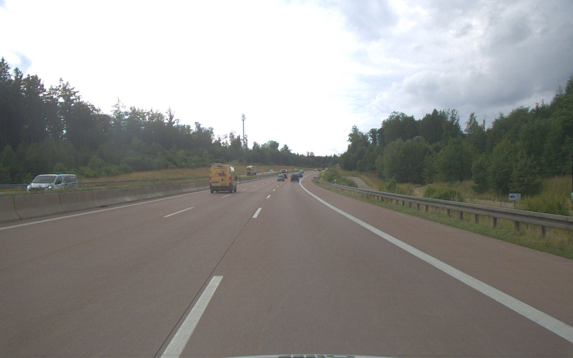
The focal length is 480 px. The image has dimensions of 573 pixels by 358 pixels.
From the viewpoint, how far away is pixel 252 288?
674 cm

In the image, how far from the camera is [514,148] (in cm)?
7523

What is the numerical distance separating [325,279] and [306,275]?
0.35 m

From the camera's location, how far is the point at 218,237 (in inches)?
496

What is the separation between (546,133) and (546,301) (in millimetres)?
67509

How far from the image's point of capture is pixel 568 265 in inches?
343

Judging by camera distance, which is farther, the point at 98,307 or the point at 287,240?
the point at 287,240

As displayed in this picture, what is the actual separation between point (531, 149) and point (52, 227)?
6466 cm

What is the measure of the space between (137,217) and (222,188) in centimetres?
2429

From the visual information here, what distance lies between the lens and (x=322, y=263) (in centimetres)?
874

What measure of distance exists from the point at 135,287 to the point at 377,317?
3.48 m

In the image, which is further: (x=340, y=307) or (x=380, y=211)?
(x=380, y=211)

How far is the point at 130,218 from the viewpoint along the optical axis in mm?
18270

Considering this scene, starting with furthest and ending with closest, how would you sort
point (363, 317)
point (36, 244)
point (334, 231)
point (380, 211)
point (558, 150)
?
point (558, 150), point (380, 211), point (334, 231), point (36, 244), point (363, 317)

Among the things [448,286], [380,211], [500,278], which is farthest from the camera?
[380,211]

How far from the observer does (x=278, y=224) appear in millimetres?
16025

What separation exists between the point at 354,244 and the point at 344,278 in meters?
3.95

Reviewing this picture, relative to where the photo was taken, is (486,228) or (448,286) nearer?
(448,286)

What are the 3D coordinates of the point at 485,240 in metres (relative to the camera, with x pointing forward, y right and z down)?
(12.25, 4.95, 1.56)

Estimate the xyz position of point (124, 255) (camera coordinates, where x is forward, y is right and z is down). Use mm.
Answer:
(9525, -3294, 1505)

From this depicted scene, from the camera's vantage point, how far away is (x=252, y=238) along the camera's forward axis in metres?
12.2

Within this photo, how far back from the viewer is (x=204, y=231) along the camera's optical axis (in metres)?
13.9

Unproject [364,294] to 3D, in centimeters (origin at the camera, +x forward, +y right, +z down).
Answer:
(650, 99, 152)
